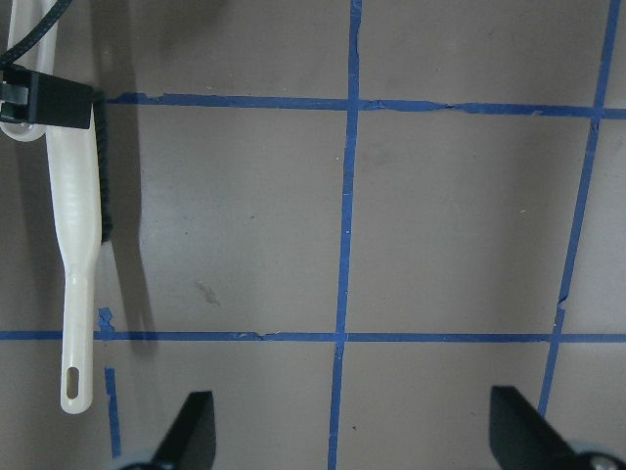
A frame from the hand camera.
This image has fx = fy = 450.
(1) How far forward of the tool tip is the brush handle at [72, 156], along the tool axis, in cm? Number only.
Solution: 22.5
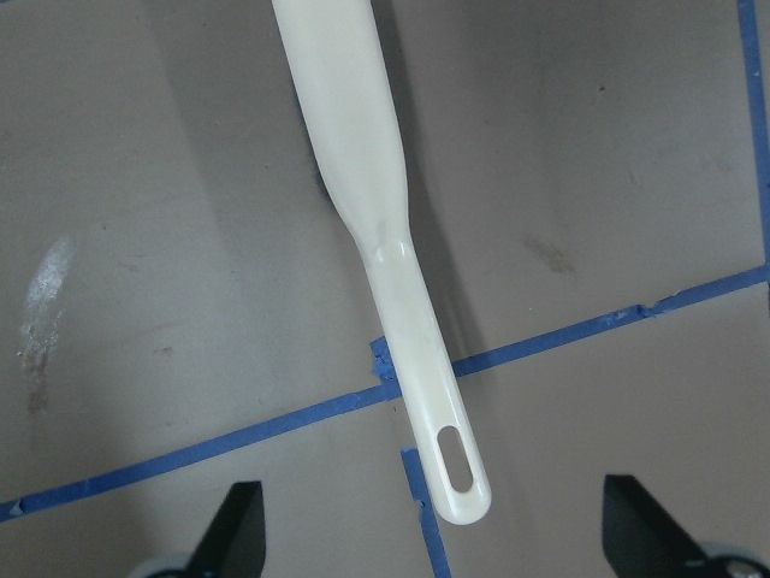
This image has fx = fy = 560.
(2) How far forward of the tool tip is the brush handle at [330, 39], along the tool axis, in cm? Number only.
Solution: 8.0
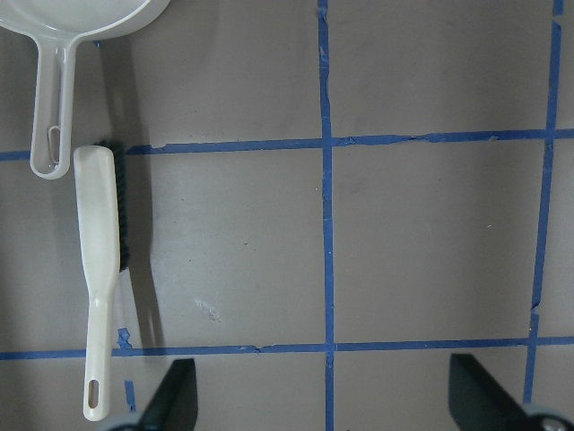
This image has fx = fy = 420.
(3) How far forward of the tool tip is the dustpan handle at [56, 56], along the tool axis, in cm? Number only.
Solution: 24.6
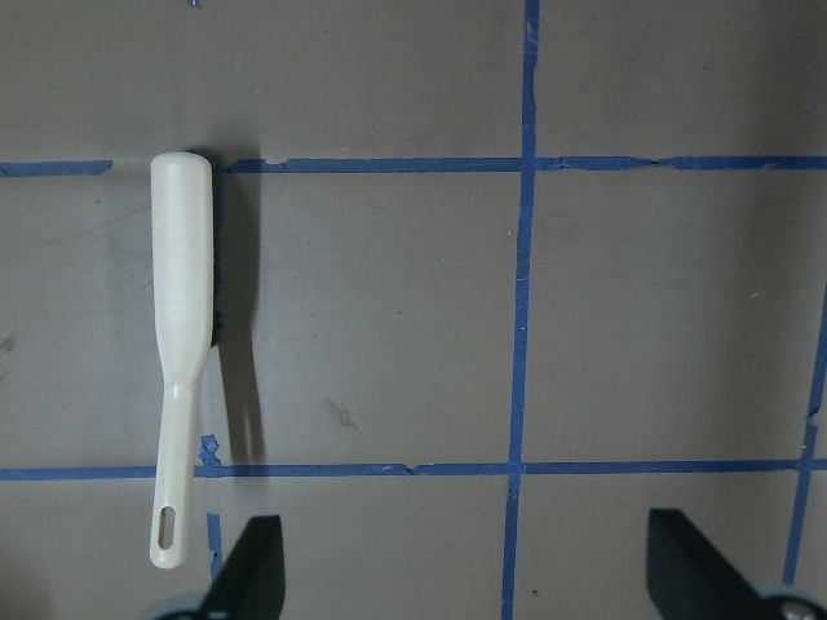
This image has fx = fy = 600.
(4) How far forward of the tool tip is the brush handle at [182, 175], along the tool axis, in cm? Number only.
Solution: 24.1
